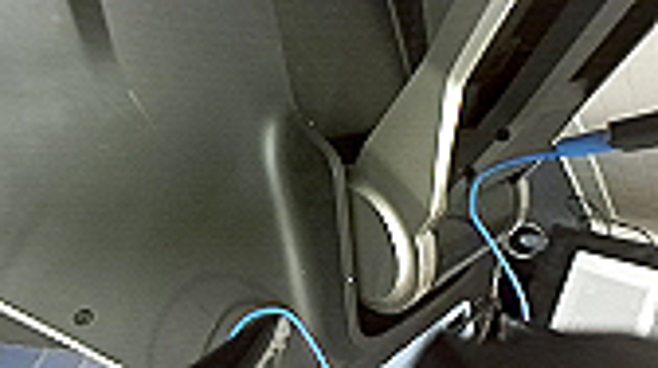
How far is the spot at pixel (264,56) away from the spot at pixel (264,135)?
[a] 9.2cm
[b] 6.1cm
b
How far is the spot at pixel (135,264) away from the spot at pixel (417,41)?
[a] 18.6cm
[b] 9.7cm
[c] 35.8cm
c
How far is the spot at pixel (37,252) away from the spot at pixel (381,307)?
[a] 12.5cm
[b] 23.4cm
b
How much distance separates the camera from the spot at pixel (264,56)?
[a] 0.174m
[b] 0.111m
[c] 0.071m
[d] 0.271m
d
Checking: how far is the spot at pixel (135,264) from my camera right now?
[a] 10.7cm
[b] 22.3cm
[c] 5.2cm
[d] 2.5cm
b
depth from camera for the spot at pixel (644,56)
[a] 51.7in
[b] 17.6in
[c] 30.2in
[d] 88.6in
c
